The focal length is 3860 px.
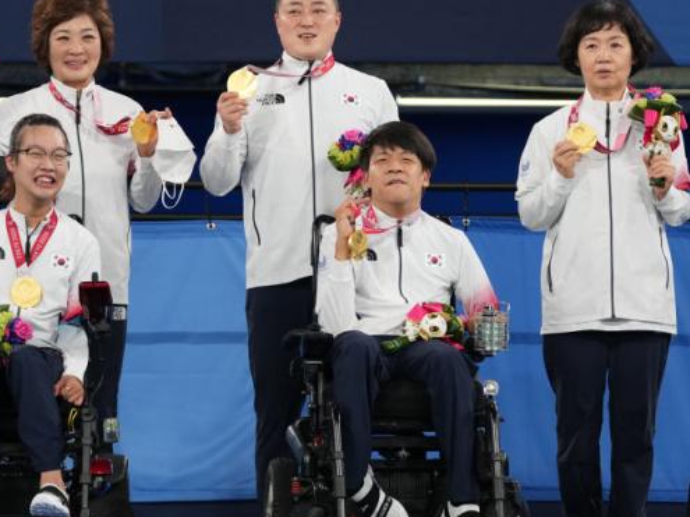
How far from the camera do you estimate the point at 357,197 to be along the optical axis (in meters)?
12.3

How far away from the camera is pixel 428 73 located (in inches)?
692

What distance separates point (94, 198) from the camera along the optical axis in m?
12.6

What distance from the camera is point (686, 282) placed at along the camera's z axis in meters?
15.2

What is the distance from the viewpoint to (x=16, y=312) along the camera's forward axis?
39.0 ft

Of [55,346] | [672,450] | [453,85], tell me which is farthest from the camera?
[453,85]

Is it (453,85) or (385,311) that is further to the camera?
(453,85)

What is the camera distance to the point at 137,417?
14775 millimetres

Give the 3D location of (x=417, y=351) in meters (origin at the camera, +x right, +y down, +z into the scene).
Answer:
(0.22, 0.28, 11.51)

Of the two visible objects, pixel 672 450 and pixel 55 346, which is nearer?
pixel 55 346

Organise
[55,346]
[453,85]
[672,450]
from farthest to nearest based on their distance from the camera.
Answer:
[453,85]
[672,450]
[55,346]

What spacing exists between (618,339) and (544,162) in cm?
64

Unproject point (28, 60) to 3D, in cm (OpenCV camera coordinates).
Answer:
(-135, -84, 1652)

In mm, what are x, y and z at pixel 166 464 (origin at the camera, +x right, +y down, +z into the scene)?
(-682, 788, 14781)

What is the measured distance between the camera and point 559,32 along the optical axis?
16.7 m

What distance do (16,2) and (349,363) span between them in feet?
18.5

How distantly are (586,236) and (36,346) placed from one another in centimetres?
177

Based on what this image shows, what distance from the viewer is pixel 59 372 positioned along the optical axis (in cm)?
1171

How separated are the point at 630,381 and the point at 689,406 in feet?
9.35

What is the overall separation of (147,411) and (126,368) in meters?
0.19

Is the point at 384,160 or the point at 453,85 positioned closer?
the point at 384,160

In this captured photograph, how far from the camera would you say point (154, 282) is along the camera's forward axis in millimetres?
15018

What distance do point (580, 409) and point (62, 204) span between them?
72.1 inches
